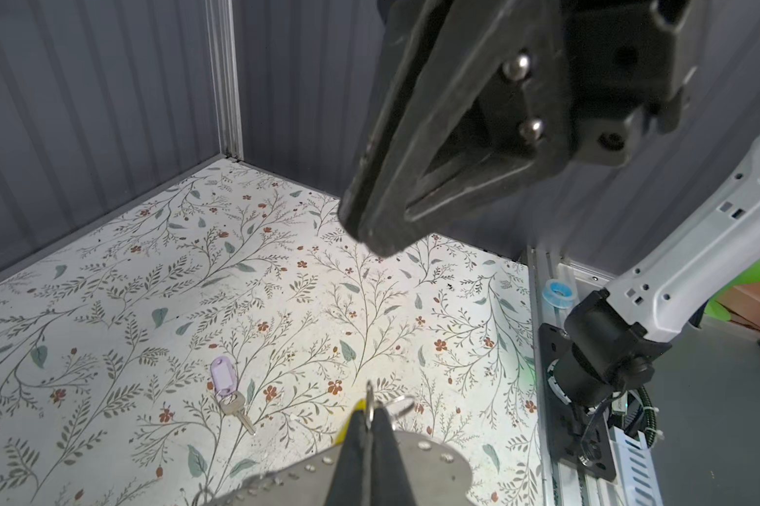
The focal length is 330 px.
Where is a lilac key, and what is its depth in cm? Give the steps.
Pixel: (221, 367)
Opposite edges: (219, 356), (228, 395)
Span in pixels = √((228 − 219)² + (395 − 356)²) = 40 px
True span ≈ 4.6 cm
Distance = focal length × true span ÷ span in pixels = 330 × 4.6 ÷ 40 = 37.9 cm
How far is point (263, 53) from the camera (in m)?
0.686
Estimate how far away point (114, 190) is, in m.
0.591
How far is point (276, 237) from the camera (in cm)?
59.0
